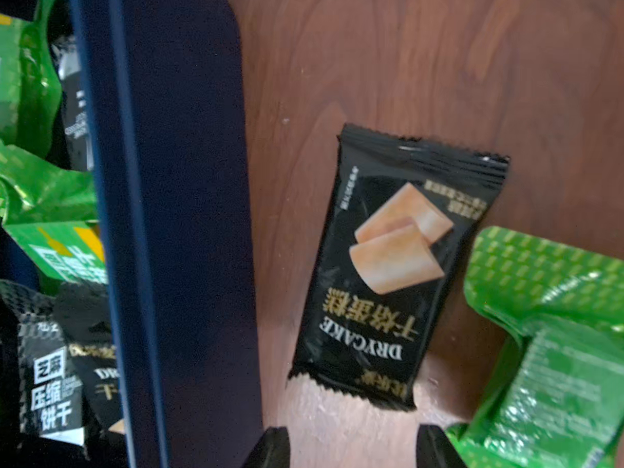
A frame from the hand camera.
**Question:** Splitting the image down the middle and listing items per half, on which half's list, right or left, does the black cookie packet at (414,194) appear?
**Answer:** Right.

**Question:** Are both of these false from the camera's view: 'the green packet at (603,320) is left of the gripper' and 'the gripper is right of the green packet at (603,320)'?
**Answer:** Yes.

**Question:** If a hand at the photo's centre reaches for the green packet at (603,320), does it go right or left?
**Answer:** Right.

